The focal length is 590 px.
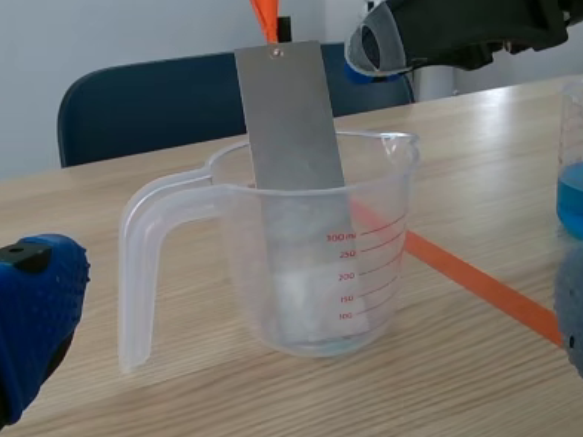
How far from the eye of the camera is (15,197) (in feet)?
1.700

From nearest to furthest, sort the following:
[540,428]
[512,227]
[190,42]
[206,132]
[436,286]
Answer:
[540,428], [436,286], [512,227], [206,132], [190,42]

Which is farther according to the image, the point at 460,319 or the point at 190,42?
the point at 190,42

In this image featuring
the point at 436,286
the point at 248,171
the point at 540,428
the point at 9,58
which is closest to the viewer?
the point at 540,428

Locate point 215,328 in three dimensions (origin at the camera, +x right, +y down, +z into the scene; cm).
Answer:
(-3.9, 5.6, 29.5)

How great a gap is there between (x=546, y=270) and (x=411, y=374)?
0.126 meters

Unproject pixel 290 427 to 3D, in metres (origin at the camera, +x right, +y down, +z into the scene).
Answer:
(-0.001, 0.082, 0.223)

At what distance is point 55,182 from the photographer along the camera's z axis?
1.815 feet

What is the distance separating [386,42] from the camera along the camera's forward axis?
257mm

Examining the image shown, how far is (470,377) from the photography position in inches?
9.69

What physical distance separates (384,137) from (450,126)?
386 millimetres

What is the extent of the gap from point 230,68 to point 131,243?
560mm

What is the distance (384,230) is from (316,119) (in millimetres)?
82

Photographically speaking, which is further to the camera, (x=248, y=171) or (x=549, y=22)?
(x=248, y=171)

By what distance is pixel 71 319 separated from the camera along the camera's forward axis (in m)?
0.103

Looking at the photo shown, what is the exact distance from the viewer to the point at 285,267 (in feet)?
0.768

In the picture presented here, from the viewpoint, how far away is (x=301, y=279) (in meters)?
0.236

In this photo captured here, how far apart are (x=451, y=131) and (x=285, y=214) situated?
0.445 meters

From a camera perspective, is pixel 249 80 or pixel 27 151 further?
pixel 27 151

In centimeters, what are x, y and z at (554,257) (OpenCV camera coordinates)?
(15.3, 2.3, 34.5)

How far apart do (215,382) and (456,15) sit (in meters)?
0.187

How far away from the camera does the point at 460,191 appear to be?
1.498 feet

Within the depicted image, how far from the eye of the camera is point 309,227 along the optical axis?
22.3 centimetres
